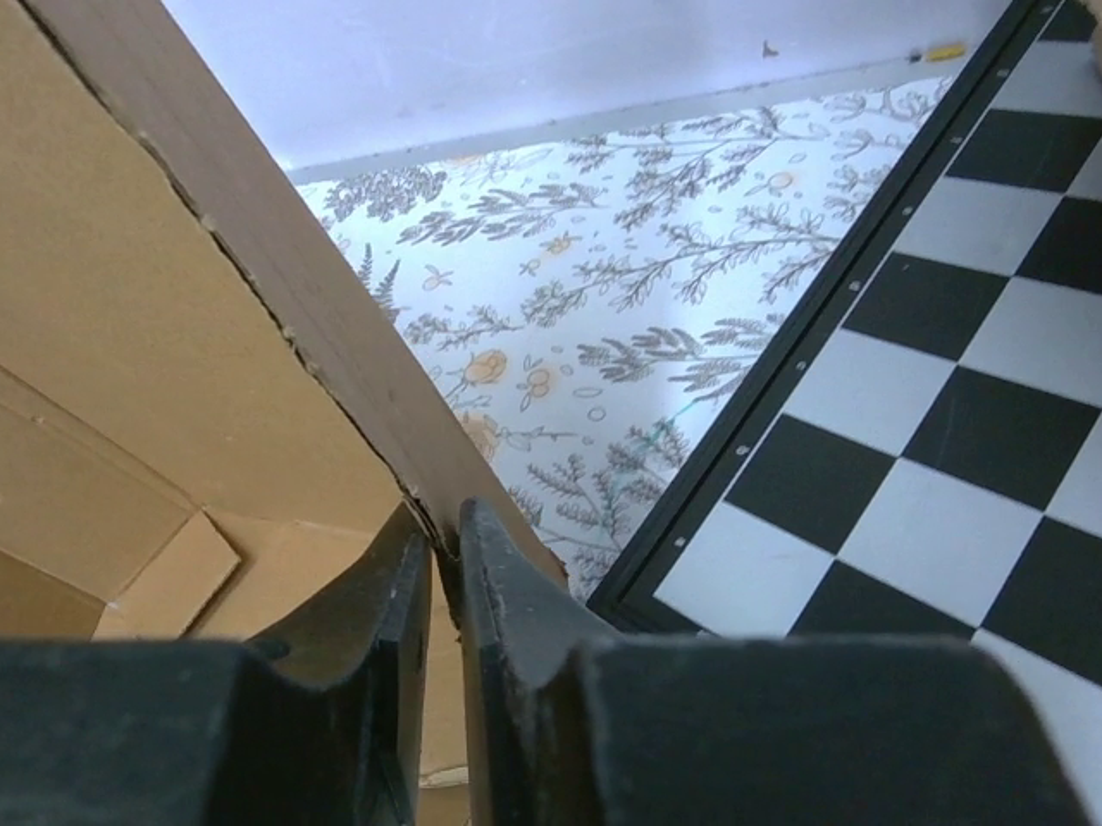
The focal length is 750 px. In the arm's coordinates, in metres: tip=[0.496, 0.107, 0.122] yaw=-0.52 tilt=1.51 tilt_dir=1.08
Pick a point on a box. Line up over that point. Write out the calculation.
Box: pixel (83, 420)
Going straight down, the gripper lands at: (444, 512)
Error right in the image ≈ -0.158 m
Error up in the image ≈ 0.086 m
Image right, in the arm's axes = (cos(yaw), sin(yaw)) = (cos(-0.52), sin(-0.52)) = (0.868, -0.497)
Image up, in the arm's axes = (-sin(yaw), cos(yaw)) = (0.497, 0.868)
Move = error right × image right + error up × image up = -0.158 × (0.868, -0.497) + 0.086 × (0.497, 0.868) = (-0.094, 0.153) m
Target = tip + move = (0.496, 0.107) + (-0.094, 0.153) = (0.402, 0.260) m
Distance to move = √((-0.094)² + 0.153²) = 0.180 m
Already lined up (within 0.02 m)? 0.180 ≥ 0.02, so no
